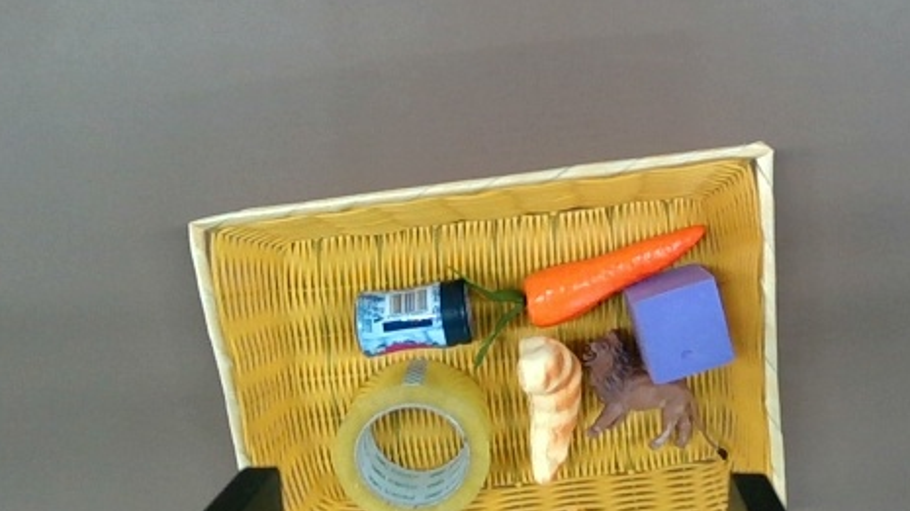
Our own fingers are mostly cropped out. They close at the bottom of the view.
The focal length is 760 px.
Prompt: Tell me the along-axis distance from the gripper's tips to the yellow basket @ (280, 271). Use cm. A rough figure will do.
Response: approx. 40 centimeters

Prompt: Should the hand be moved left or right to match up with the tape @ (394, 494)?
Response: left

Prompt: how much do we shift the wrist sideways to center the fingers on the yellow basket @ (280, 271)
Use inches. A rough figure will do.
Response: left: 8 inches

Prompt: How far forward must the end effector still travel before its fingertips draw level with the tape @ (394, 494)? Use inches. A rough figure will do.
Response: approx. 15 inches

